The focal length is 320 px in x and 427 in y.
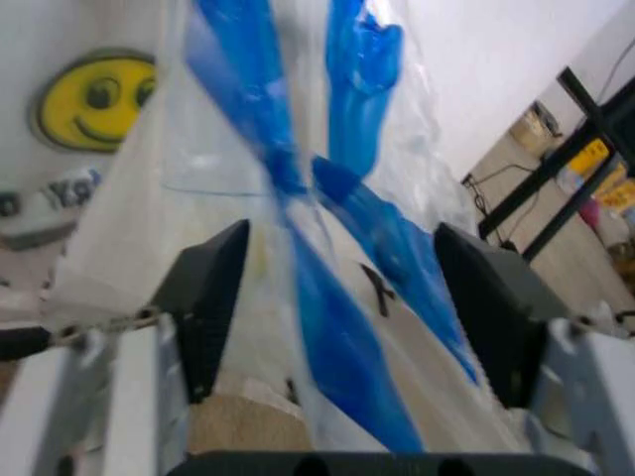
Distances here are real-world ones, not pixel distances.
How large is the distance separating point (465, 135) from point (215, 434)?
1.720 ft

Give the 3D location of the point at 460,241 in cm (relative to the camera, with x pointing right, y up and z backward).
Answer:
(5.3, 0.0, -11.8)

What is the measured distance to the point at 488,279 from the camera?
10.2cm

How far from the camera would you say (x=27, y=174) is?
0.209 metres

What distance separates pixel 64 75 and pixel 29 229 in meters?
0.096

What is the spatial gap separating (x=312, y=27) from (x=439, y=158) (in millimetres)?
306

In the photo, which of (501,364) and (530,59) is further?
(530,59)

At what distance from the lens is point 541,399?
8.5 cm

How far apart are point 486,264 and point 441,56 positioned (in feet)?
1.012

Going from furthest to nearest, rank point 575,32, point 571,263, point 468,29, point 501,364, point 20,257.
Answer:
point 571,263, point 575,32, point 468,29, point 20,257, point 501,364

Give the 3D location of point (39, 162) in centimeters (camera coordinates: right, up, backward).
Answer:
(-18.3, 3.8, -21.0)

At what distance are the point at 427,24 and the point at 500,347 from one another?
29.6cm

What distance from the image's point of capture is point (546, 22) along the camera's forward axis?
0.383 meters

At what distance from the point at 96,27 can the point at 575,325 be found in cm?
25.4

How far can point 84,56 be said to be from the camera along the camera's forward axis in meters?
0.197

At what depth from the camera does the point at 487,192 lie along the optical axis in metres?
1.957

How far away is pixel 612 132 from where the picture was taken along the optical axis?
3.247 feet

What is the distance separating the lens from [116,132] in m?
0.241

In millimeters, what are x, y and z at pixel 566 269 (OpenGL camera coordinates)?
(1699, -150, -2180)

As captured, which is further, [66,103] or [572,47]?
[572,47]

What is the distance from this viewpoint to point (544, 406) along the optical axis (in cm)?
8.5

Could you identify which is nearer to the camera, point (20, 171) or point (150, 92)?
point (20, 171)

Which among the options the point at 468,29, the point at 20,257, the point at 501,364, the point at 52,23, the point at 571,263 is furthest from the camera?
the point at 571,263
